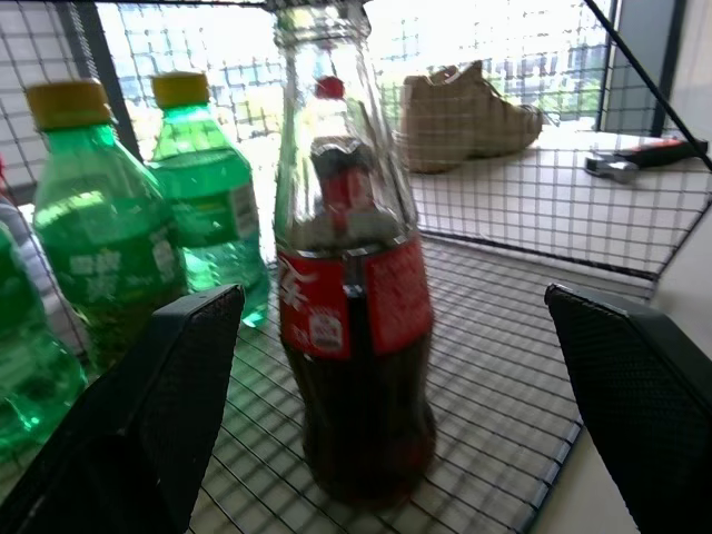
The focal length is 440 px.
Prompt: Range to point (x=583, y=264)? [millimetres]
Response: 335 mm

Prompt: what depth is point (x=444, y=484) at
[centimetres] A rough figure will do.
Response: 18 cm

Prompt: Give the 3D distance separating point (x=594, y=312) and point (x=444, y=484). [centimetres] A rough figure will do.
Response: 13 cm

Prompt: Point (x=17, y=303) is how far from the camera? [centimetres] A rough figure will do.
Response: 18 cm

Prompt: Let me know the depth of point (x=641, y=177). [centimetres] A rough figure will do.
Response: 51 cm

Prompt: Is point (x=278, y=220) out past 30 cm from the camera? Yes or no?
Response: no

